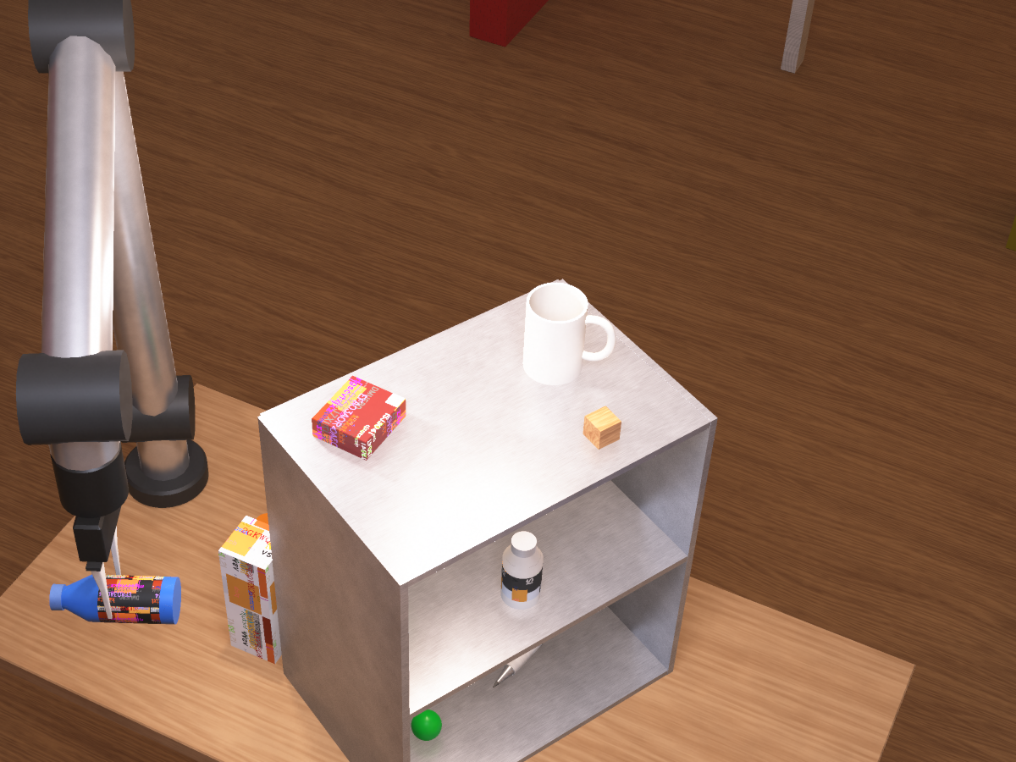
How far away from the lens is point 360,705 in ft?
6.481

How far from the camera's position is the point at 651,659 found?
2.230 metres

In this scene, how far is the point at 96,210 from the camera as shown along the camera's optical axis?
171.4 centimetres

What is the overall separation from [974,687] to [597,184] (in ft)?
5.381

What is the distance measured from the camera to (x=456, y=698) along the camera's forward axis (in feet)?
7.129

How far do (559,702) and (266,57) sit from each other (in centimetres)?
275.1

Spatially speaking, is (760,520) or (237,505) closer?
(237,505)

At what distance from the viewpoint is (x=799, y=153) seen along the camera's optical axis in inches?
167.26

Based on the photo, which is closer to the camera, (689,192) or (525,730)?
(525,730)

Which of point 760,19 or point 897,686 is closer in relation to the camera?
point 897,686

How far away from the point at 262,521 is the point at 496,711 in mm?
397

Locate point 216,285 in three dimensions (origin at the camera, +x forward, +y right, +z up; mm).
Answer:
(3794, -676, 221)

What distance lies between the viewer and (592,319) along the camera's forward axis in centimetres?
187.8

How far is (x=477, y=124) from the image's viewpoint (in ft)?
14.084

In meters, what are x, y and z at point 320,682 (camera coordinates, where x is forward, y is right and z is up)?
(2.077, -0.238, -0.383)

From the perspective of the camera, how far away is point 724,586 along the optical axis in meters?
3.205

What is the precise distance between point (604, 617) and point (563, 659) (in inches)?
3.69
